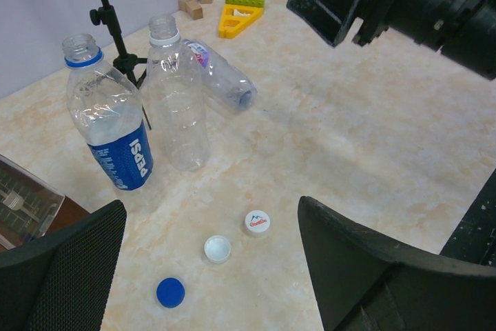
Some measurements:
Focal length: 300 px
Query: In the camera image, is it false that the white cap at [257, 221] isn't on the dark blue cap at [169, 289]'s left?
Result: No
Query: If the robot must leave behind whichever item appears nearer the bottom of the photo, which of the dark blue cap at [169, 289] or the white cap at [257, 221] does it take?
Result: The white cap
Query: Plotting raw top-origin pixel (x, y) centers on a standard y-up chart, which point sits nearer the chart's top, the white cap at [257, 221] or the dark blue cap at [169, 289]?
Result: The dark blue cap
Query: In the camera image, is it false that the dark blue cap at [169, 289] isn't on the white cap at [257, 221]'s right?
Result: No
